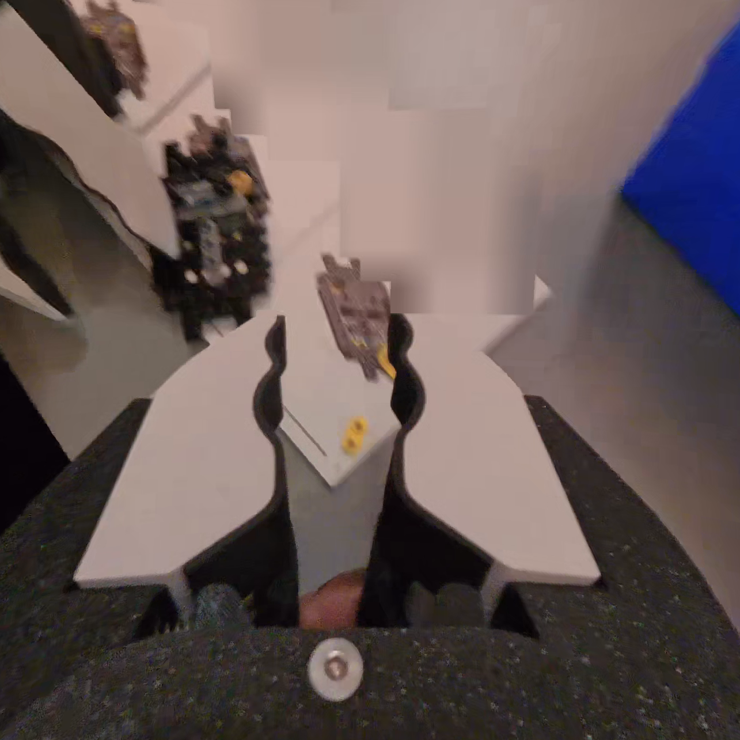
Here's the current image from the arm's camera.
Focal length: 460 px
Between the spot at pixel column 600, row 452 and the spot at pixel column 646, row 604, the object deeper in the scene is the spot at pixel column 600, row 452.
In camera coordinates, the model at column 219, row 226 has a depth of 207 millimetres.
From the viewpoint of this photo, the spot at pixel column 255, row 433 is 84 millimetres away.
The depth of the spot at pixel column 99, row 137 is 155 millimetres.
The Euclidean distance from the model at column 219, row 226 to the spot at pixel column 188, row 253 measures 19 millimetres.
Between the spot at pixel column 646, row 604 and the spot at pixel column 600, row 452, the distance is 151 millimetres.
